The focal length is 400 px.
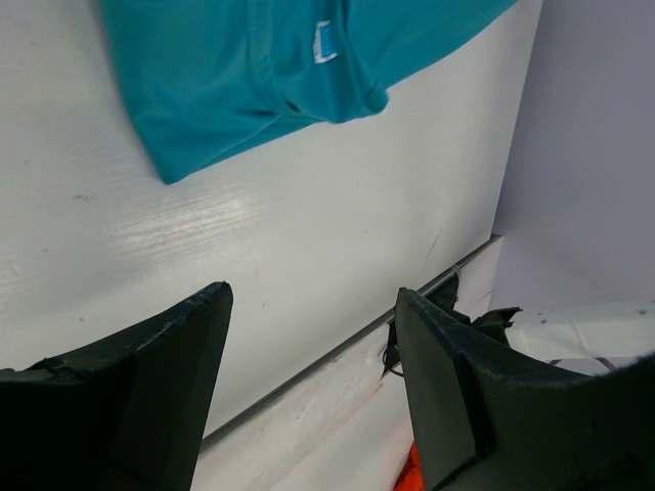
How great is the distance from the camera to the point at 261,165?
307mm

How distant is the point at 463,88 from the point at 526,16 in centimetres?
19.0

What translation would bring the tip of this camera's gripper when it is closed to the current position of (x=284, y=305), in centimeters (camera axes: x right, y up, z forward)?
(-3.6, -3.8, 23.1)

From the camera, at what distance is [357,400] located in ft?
1.845

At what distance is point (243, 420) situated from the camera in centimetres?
39.0

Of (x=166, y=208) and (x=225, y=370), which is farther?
(x=225, y=370)

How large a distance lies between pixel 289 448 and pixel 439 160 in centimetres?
39.9

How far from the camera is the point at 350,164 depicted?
386 mm

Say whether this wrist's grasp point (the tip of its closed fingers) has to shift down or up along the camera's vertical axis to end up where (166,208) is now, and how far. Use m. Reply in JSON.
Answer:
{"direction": "up", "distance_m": 0.043}

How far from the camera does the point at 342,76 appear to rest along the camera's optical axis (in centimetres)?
29.3

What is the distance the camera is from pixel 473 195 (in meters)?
0.641

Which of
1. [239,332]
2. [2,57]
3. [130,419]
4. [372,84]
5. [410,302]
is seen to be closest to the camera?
[130,419]

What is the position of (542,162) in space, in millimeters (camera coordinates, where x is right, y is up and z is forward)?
(376, 150, 696)

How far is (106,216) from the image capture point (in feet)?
0.772

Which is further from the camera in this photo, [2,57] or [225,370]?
[225,370]

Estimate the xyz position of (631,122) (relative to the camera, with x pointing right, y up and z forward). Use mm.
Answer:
(458, 189, 597)

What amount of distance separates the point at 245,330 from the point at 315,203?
0.430ft

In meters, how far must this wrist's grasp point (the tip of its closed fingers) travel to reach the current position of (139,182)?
0.154

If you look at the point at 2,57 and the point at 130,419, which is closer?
the point at 130,419

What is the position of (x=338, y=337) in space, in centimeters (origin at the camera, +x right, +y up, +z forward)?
(1.2, -10.5, 47.2)

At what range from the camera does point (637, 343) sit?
0.414 meters

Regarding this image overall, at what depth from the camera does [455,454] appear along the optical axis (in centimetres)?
7.9

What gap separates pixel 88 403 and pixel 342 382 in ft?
1.541

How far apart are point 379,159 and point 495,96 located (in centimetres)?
28.4

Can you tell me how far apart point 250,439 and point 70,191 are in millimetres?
297

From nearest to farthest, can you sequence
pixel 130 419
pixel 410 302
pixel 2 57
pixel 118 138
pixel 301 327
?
pixel 130 419 → pixel 410 302 → pixel 2 57 → pixel 118 138 → pixel 301 327

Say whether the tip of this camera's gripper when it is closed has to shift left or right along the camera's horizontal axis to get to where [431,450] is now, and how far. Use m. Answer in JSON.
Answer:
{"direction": "right", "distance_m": 0.031}
